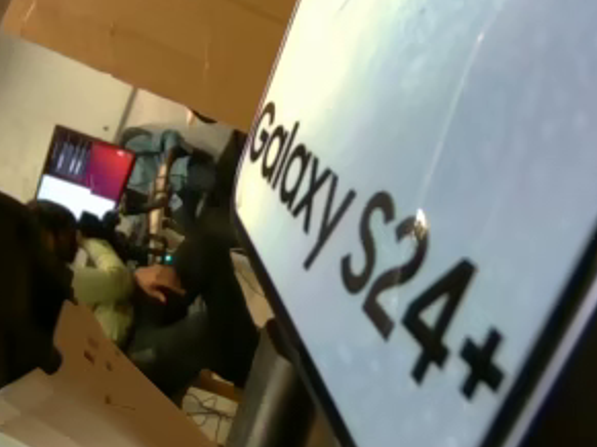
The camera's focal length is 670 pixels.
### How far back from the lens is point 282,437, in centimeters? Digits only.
7.4

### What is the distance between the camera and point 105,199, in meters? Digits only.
2.474

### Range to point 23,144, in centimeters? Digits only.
359.7

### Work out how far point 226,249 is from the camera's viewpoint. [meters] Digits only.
2.114

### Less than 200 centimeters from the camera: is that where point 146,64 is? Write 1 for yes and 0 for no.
1

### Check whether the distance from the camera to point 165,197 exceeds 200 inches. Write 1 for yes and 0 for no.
0

